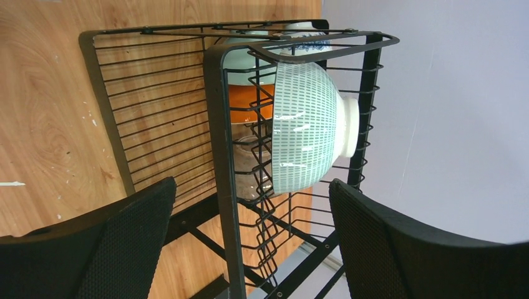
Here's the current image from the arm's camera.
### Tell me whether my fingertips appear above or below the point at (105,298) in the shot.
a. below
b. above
b. above

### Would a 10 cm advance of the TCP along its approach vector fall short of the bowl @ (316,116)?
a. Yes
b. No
b. No

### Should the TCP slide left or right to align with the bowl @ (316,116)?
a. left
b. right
b. right

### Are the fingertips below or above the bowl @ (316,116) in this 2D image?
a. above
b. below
b. below

